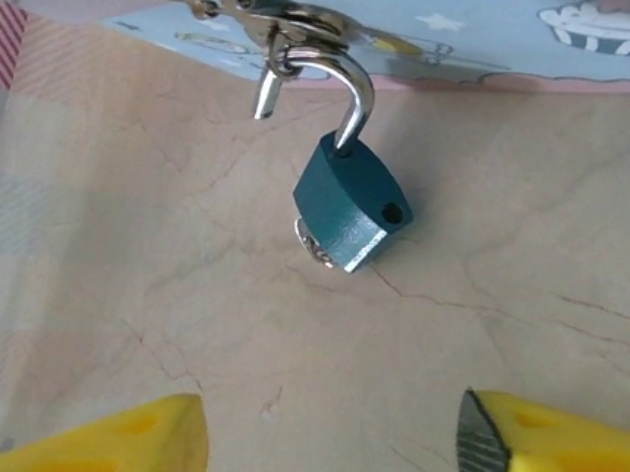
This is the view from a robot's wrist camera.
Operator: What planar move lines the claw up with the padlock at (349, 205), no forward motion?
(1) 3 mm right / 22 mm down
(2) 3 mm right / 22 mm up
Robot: 2
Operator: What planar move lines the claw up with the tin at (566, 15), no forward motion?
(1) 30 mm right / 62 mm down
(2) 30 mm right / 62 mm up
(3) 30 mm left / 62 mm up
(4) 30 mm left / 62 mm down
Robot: 2
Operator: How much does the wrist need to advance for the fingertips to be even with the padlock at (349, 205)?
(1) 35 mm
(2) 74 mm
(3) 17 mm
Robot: 1
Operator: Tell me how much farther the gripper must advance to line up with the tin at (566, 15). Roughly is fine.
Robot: 9 mm
